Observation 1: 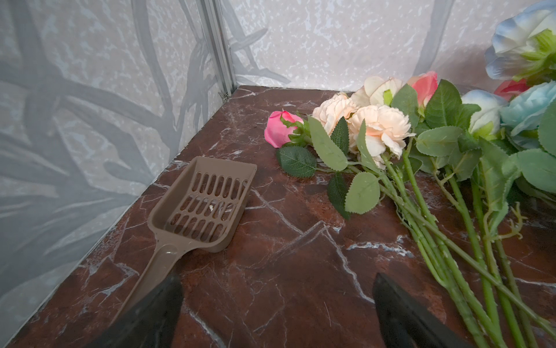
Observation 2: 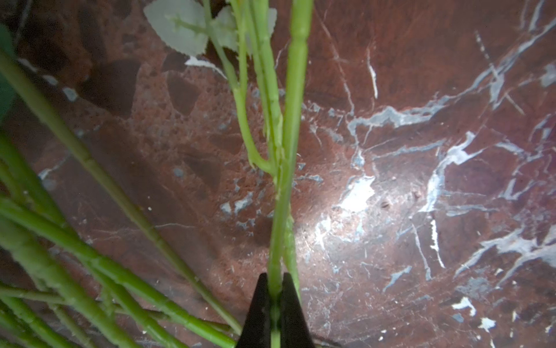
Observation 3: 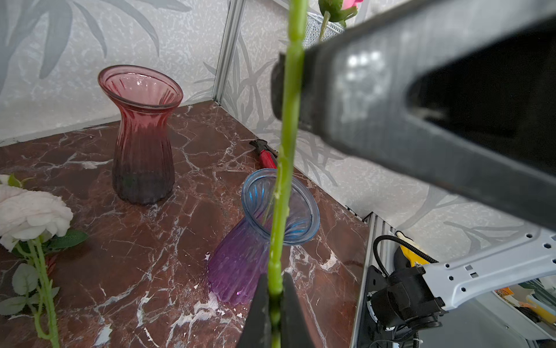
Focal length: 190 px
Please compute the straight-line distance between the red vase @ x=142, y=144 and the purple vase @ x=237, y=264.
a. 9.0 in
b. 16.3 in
a.
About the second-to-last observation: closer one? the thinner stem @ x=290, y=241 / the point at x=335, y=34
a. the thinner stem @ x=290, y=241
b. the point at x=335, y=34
b.
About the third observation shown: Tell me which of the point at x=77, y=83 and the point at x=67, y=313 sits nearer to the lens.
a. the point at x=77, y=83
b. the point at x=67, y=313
b.
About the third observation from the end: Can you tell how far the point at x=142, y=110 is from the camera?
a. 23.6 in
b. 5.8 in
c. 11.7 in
c.
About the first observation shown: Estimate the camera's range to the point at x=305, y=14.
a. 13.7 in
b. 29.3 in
a.
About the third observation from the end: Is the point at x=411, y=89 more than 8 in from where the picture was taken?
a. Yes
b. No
a.
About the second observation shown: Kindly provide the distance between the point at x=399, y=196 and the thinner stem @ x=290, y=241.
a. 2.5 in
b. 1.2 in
a.
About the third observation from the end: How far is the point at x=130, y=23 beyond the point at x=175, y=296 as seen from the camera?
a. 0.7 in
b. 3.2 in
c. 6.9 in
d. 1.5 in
c.
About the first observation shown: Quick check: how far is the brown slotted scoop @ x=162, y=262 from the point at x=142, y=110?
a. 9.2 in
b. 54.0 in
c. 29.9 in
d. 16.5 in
a.
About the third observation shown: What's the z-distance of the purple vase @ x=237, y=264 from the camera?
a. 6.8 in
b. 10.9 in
b.
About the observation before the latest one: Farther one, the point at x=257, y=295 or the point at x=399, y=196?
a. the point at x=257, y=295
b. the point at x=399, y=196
b.
